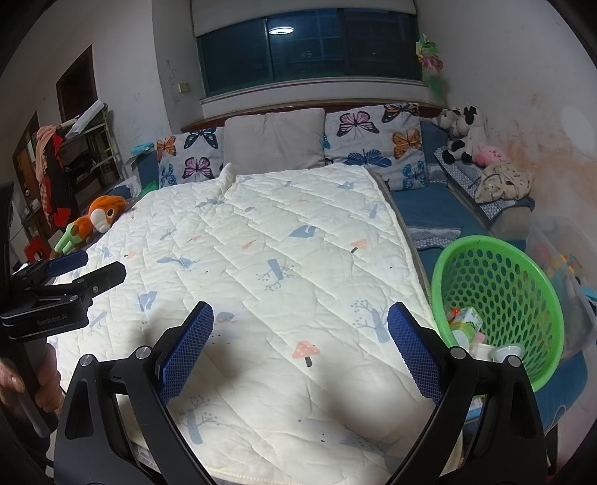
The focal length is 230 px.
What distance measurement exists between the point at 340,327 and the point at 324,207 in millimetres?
259

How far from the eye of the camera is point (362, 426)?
0.149m

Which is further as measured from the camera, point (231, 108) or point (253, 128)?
point (231, 108)

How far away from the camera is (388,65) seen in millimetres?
1468

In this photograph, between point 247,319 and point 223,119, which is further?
point 223,119

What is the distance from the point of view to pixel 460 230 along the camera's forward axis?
788 millimetres

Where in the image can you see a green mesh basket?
[522,276]

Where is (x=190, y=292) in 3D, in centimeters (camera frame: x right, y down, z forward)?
(-16.1, 7.6, 30.4)

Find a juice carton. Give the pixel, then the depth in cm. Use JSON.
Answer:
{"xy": [467, 319], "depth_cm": 32.5}

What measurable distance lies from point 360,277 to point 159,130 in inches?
70.78

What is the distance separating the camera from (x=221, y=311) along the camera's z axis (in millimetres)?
273

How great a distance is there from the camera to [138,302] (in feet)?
0.963

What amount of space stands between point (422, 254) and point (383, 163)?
1.894 feet

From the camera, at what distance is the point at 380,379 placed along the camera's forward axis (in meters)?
0.182

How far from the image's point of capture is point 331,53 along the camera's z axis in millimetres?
1488

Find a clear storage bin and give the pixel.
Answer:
[563, 261]

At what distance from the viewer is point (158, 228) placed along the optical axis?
47.5cm

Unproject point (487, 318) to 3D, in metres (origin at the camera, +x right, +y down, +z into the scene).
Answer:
(0.387, 0.160, 0.338)

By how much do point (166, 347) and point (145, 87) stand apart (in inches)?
76.66

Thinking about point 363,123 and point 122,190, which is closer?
point 363,123
